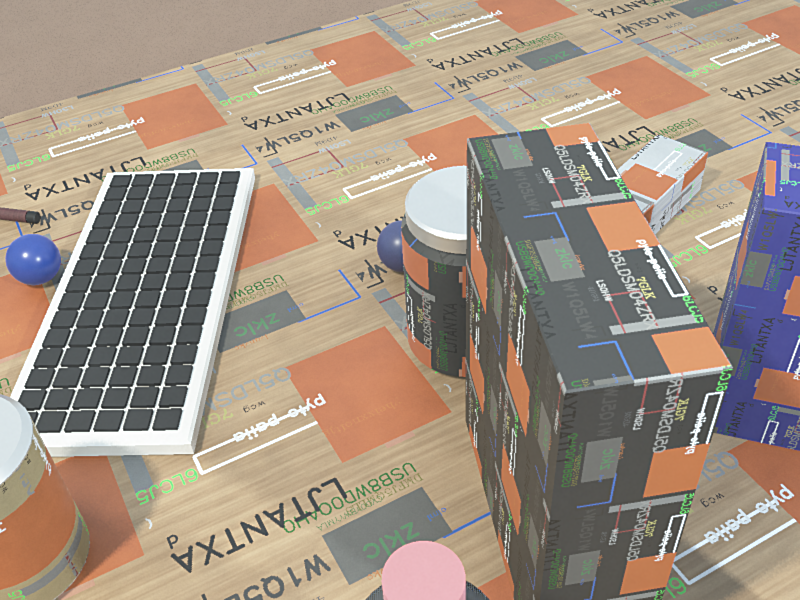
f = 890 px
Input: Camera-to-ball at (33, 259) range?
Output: 26.4 in
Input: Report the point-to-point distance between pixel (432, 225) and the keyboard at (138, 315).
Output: 9.6 in
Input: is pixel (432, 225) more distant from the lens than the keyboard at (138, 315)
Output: Nope
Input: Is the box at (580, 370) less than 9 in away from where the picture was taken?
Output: Nope
